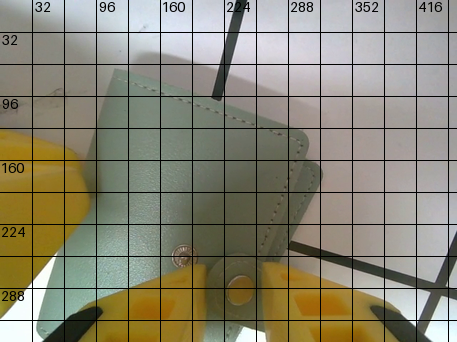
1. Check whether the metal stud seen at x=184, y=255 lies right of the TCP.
no
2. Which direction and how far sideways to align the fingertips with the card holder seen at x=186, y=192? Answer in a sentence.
The lateral move that lines the hand up with the card holder seen at x=186, y=192 is 1.6 centimeters left.
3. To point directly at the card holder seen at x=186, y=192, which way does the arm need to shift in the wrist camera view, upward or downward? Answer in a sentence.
In image space, the end effector points at the card holder seen at x=186, y=192 after moving up.
